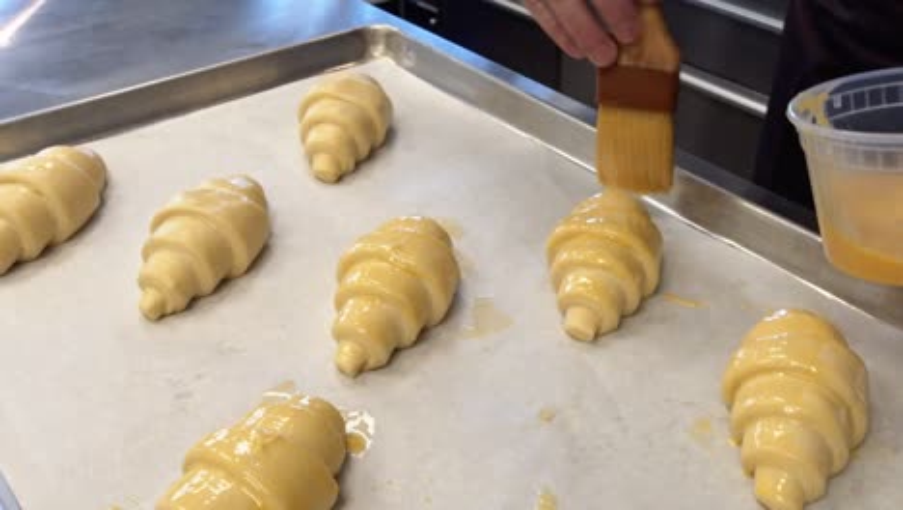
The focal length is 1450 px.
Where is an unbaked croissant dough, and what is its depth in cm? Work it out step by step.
Pixel: (392, 290)
Edges: (342, 371), (435, 223)
Size in the image = √((435 − 342)² + (371 − 223)²) = 175 px
Physical size ≈ 11.0 cm
Distance from the camera = focal length × physical size ÷ size in the image = 1450 × 11.0 ÷ 175 = 91.1 cm
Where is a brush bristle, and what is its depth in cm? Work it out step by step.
Pixel: (635, 149)
Edges: (612, 107), (656, 192)
Size in the image = √((656 − 612)² + (192 − 107)²) = 96 px
Physical size ≈ 6.0 cm
Distance from the camera = focal length × physical size ÷ size in the image = 1450 × 6.0 ÷ 96 = 90.6 cm
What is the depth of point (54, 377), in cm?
90.2
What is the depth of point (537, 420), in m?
0.86
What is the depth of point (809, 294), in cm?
93.0
